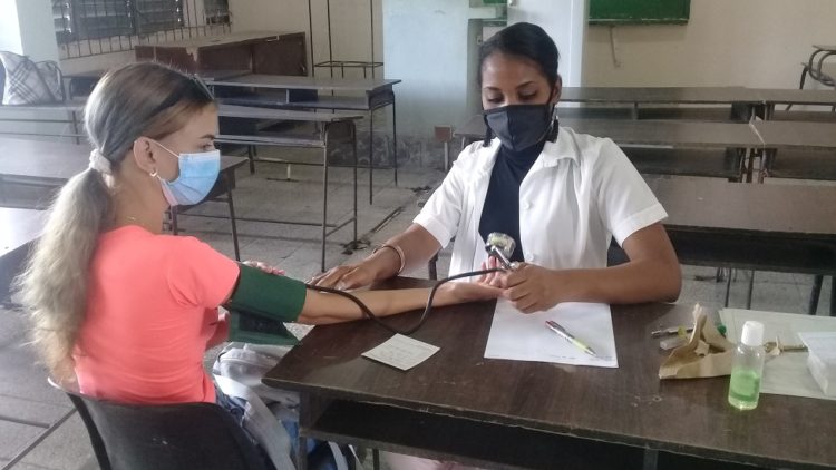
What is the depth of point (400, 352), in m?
1.177
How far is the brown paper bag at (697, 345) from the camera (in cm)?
106.5
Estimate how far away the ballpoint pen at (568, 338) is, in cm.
120.1
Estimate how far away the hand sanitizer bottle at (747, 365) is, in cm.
99.8
